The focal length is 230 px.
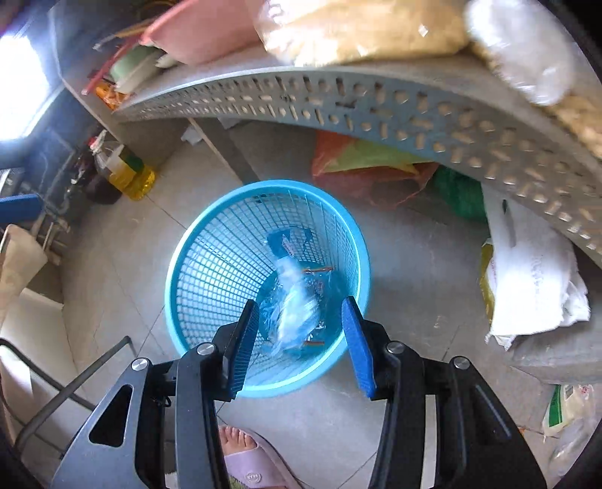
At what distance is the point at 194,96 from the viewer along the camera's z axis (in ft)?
0.658

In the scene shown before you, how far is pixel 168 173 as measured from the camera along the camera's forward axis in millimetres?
790

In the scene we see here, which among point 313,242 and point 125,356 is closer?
point 313,242

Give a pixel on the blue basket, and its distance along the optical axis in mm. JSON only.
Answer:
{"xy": [211, 240], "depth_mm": 313}

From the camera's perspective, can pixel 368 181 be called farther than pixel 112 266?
No

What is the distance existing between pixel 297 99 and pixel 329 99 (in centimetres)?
2.7

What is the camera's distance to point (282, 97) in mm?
146

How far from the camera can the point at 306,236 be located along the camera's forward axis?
325mm

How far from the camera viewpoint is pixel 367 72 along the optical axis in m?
0.091

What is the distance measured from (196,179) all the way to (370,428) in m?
0.813

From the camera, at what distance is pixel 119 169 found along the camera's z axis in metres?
0.677

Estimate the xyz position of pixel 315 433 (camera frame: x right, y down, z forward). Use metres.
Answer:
(0.030, 0.324, 0.309)

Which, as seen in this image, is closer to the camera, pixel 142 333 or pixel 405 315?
pixel 405 315

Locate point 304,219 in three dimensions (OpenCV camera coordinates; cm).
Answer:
(0.7, -3.8, 30.2)

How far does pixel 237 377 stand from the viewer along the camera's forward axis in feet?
0.239

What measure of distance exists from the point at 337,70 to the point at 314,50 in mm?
19

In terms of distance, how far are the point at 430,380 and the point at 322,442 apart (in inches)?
14.98

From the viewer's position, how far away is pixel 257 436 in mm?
331
